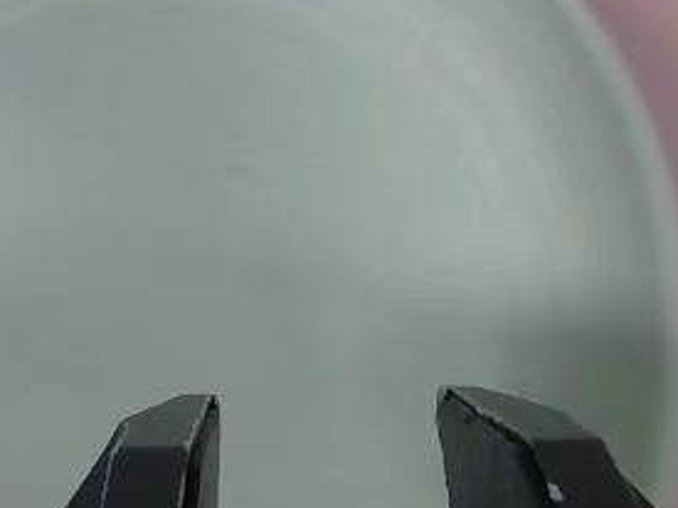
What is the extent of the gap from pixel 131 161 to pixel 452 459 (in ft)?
0.316

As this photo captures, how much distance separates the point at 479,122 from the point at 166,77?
5.6 centimetres

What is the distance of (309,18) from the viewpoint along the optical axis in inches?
6.86

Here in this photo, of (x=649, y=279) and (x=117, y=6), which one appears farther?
(x=117, y=6)

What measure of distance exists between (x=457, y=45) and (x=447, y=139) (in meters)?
0.016

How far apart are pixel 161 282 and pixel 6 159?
4.1 cm

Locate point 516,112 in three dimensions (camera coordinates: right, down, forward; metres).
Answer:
(0.028, -0.022, 0.162)

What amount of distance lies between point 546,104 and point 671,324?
0.040 meters

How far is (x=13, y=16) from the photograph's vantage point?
186mm

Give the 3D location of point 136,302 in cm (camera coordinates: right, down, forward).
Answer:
(-3.4, 0.8, 16.4)

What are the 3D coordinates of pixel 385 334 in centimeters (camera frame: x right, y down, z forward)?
(0.7, 1.3, 15.8)

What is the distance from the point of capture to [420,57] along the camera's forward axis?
0.167m

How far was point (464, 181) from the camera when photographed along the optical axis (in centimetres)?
16.1

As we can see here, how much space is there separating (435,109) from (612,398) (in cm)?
5.4

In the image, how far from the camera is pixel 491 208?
0.160 m

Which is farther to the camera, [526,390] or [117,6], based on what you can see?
[117,6]

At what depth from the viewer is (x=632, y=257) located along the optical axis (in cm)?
15.0

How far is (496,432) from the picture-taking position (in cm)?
8.6

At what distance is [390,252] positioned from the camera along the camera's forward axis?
16.1 cm

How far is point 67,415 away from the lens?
0.159 meters
